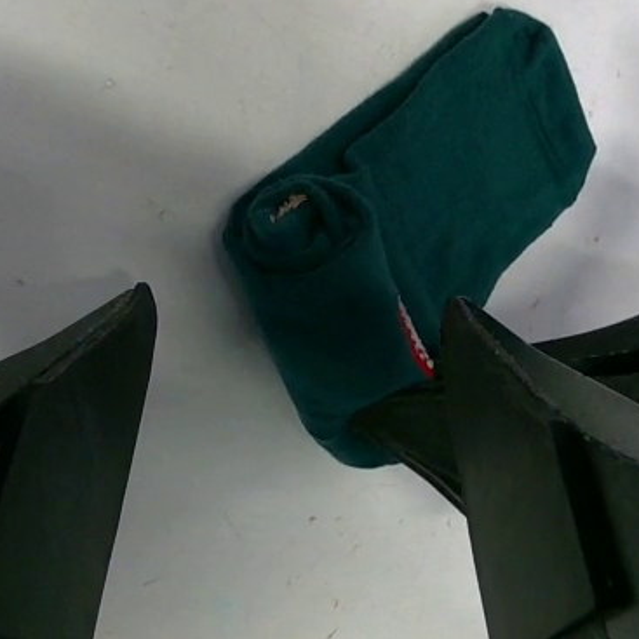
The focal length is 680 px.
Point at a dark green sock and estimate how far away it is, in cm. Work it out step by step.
Pixel: (403, 213)
Edge pixels: (282, 376), (532, 19)
Size in the image = √((532 − 282)² + (376 − 19)²) = 436 px
Actual size ≈ 13.6 cm
Depth = focal length × actual size ÷ size in the image = 680 × 13.6 ÷ 436 = 21.2 cm
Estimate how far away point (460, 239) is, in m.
0.226
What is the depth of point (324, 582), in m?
0.236
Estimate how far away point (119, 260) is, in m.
0.164
